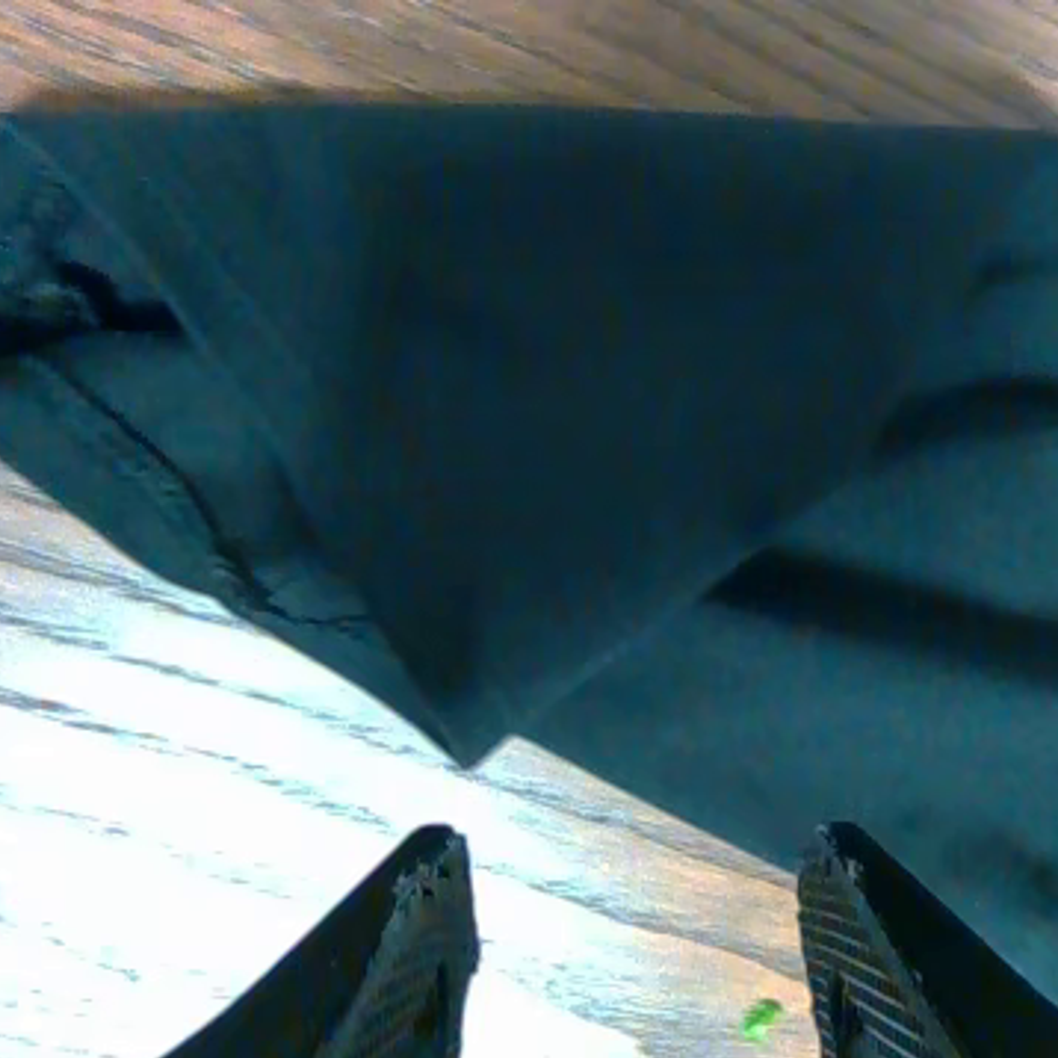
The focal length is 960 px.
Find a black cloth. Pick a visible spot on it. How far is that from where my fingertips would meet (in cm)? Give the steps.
Where the fingertips would meet: pixel (631, 873), depth ~ 9.5 cm
Black cloth: pixel (787, 459), depth ~ 15.5 cm
Ahead = object depth - fingertip depth = 15.5 - 9.5 = 6.0 cm
Right of the fingertips ~ 2.5 cm
Down from the fingertips ~ -4.6 cm
Total distance = sqrt(ahead**2 + right**2 + down**2) = sqrt(6.0**2 + 2.5**2 + (-4.6)**2) = 8.0 cm
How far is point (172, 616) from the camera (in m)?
0.14
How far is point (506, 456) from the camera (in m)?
0.14
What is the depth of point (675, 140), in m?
0.14
